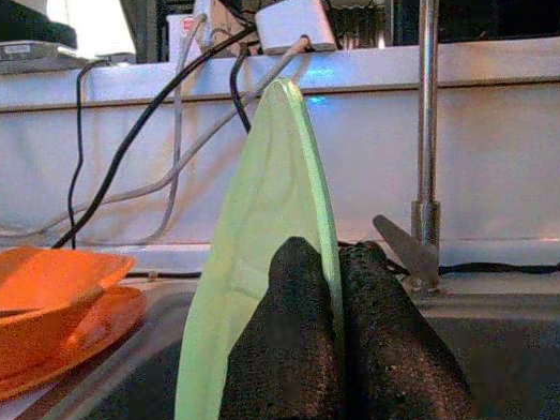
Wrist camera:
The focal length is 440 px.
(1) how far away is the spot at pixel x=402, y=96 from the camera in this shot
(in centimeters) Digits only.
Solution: 42.2
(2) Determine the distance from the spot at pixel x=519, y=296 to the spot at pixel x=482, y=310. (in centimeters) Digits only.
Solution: 4.6
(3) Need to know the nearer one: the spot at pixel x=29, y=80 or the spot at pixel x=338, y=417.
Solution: spot at pixel x=338, y=417
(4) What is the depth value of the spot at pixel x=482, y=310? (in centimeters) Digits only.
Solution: 36.3
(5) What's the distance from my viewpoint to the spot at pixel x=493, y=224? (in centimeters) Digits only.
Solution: 43.7
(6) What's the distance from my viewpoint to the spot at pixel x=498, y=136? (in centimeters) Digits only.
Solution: 41.8
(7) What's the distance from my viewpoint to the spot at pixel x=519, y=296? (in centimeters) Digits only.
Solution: 37.8
